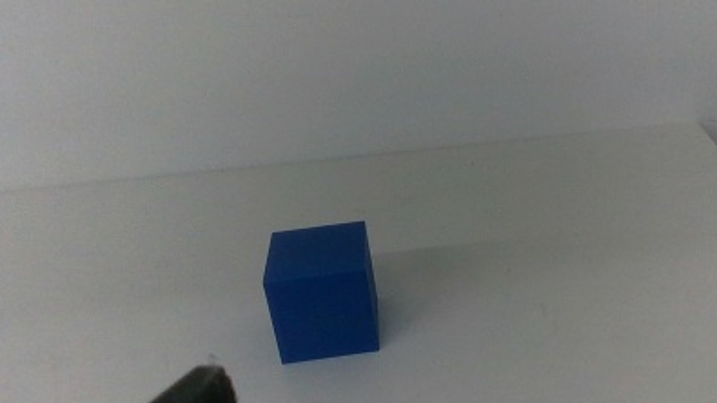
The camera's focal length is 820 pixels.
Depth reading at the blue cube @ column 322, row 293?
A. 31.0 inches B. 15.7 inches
B
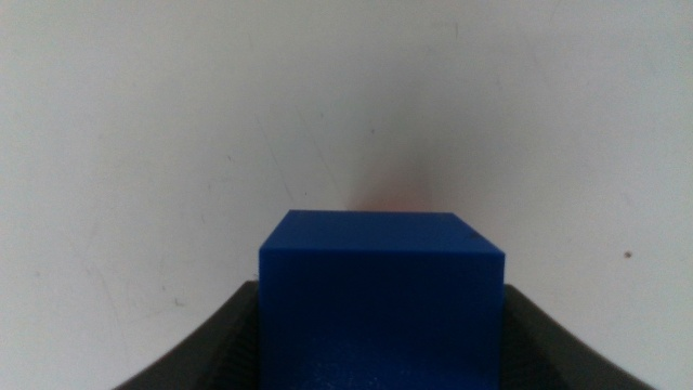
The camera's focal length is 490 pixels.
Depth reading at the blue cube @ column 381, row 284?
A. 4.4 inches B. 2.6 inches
A
